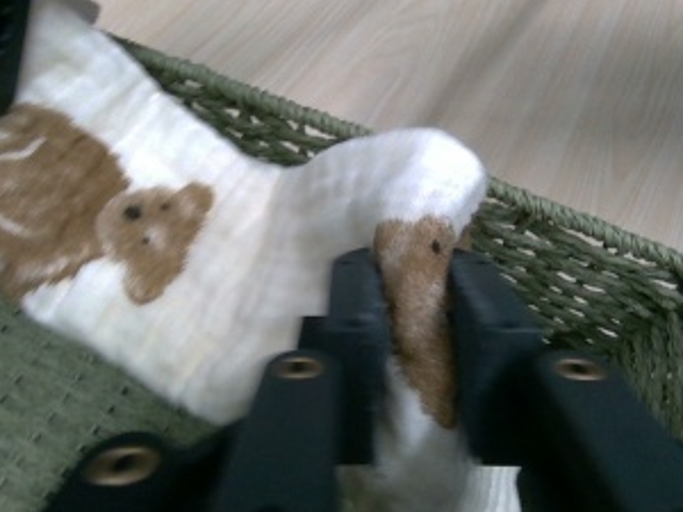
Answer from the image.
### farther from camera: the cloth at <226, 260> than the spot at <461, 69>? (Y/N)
N

